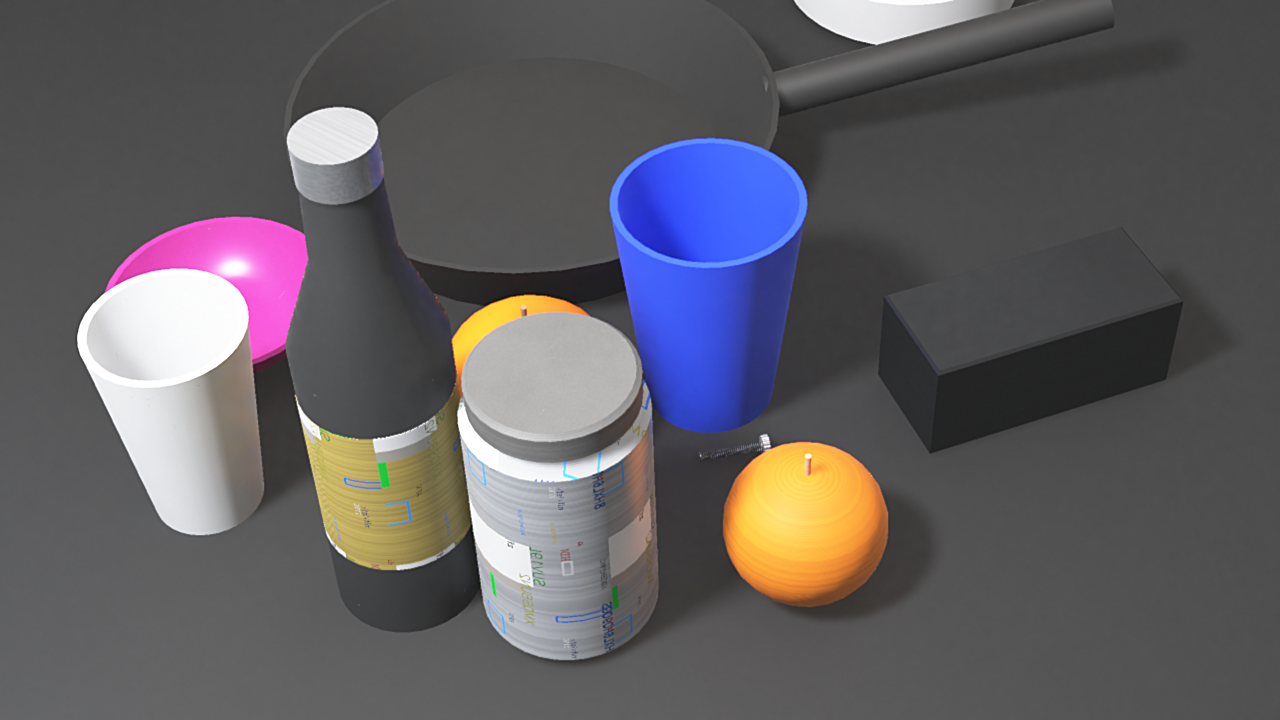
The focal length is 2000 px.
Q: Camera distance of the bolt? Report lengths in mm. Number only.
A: 861
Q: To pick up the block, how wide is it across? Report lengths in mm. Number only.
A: 70
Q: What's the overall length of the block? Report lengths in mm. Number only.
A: 131
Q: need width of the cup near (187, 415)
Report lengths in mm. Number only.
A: 59
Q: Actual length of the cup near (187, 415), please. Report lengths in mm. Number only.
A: 111
